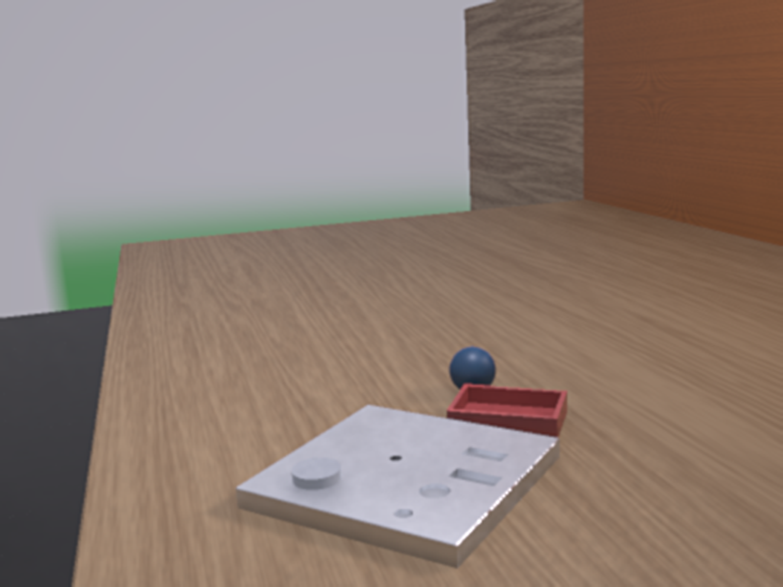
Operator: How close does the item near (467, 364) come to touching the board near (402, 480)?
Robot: 0.072 metres
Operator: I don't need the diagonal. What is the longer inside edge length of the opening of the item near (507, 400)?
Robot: 0.075 metres
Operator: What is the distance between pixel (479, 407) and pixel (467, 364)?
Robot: 0.039 metres
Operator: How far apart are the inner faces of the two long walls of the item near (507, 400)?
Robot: 0.051 metres
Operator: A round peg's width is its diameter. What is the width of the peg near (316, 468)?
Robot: 0.032 metres
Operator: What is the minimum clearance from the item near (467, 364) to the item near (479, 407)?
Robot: 0.009 metres
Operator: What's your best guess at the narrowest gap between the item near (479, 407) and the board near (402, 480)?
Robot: 0.007 metres
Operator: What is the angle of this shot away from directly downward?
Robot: 76°
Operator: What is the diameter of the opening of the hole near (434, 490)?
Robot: 0.019 metres
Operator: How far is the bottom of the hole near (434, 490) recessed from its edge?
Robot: 0.003 metres
